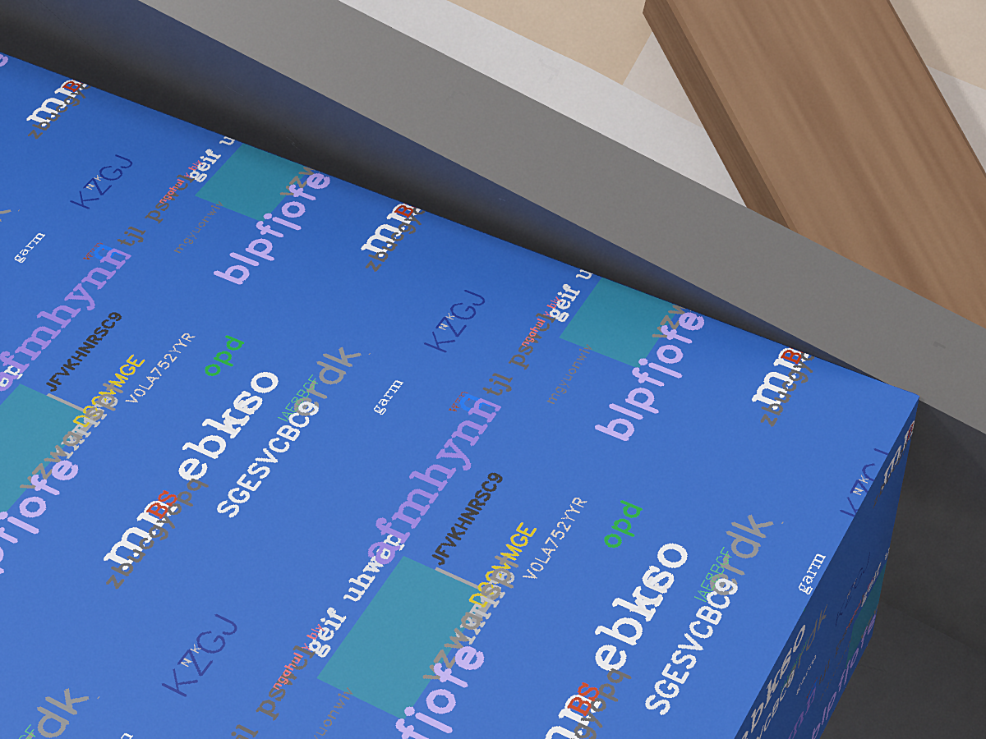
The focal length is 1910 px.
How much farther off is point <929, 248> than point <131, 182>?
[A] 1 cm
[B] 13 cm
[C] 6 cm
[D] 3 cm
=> B
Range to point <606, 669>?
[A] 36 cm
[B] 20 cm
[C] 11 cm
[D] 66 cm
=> B
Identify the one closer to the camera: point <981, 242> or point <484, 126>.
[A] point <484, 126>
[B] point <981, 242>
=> A
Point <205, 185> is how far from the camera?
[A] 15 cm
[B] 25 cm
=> B
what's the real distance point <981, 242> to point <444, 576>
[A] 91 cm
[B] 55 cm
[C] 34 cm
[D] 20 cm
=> D
